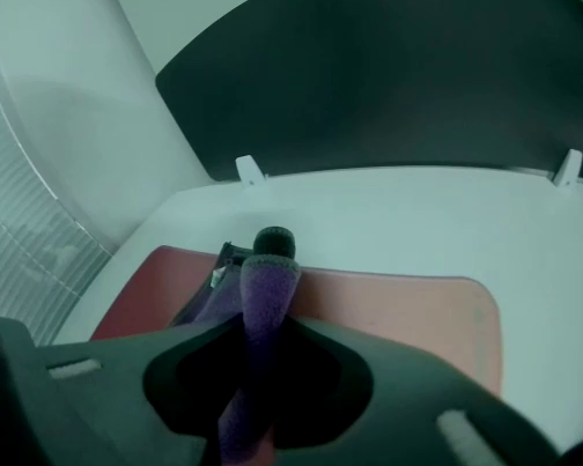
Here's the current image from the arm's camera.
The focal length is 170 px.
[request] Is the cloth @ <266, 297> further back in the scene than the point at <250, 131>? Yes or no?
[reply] No.
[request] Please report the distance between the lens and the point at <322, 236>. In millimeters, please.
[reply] 226
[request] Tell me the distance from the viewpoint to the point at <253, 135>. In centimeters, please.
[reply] 26.4
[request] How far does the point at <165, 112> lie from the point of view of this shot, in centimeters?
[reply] 43.4
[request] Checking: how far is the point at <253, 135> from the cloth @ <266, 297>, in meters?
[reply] 0.270
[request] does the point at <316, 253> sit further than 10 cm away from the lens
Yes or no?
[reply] Yes.
